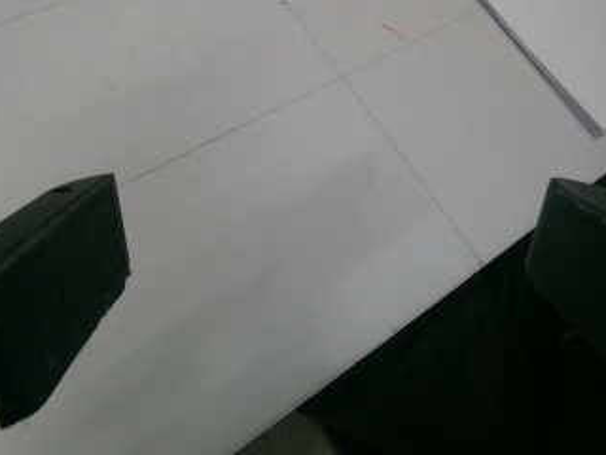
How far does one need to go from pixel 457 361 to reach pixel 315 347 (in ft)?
0.191

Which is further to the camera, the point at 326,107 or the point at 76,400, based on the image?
the point at 326,107

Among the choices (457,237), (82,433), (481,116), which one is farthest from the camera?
(481,116)

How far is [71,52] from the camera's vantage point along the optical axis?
173mm

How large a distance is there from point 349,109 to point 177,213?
3.58 inches

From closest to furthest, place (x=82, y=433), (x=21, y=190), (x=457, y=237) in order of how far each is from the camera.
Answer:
(x=82, y=433) → (x=21, y=190) → (x=457, y=237)

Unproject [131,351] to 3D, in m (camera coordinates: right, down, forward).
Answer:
(-0.059, 0.043, 0.140)

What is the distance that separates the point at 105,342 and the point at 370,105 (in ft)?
0.486

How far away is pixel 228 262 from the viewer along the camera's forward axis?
156 millimetres

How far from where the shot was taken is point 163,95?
0.174m

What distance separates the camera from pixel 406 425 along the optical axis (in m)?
0.154

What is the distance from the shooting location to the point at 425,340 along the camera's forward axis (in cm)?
16.2

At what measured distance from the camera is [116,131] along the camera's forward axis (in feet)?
0.540

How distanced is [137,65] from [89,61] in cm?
1.9

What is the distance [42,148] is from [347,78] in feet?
0.440

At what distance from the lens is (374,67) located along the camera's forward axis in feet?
0.654

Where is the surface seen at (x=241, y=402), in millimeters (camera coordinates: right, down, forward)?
(-21, 60, 141)

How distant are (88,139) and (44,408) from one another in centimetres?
9.9

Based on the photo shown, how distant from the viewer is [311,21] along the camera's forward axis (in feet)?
0.661

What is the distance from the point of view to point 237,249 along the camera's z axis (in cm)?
15.8

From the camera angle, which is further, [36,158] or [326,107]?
[326,107]

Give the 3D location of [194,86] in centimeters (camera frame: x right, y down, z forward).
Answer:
(-4.8, -6.2, 17.8)

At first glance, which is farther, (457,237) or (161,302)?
(457,237)
